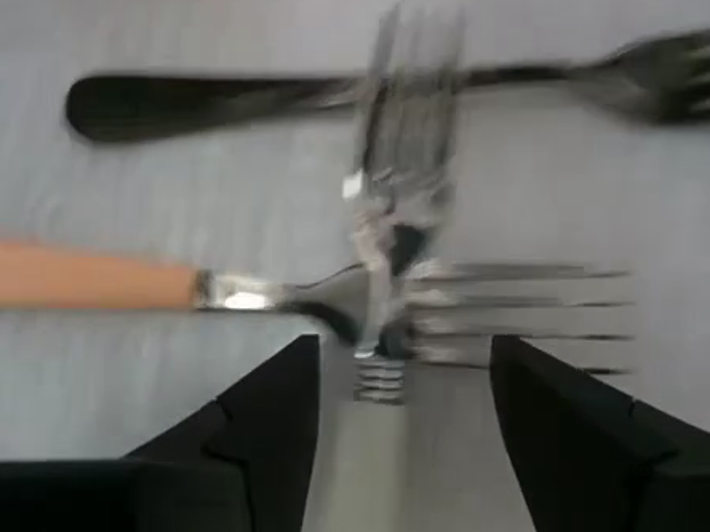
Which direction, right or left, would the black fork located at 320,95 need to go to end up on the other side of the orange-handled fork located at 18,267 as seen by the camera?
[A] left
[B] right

A

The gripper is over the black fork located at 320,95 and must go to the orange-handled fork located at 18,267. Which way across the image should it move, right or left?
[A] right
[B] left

B

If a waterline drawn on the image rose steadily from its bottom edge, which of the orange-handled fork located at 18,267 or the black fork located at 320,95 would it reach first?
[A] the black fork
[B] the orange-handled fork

B

